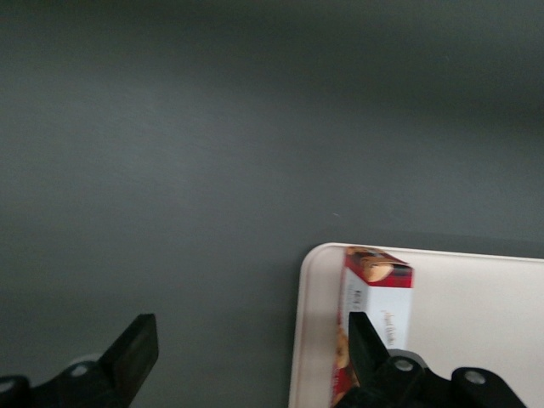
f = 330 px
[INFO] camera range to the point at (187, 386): 351 millimetres
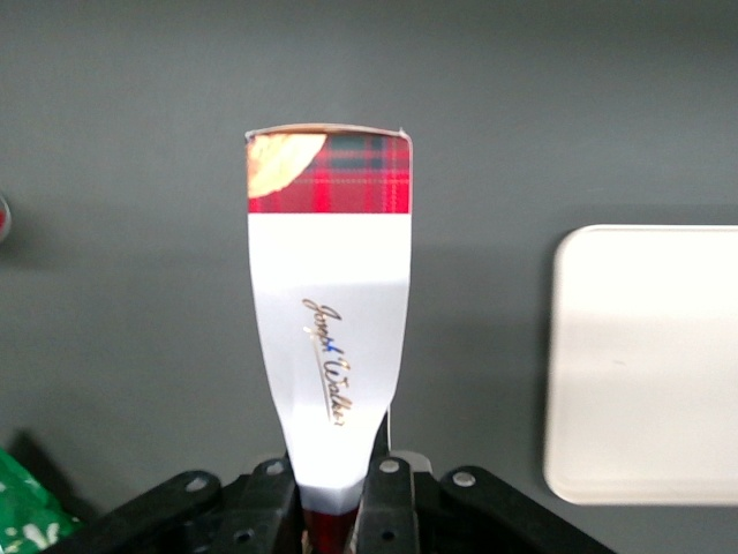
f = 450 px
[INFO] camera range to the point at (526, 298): 387 millimetres
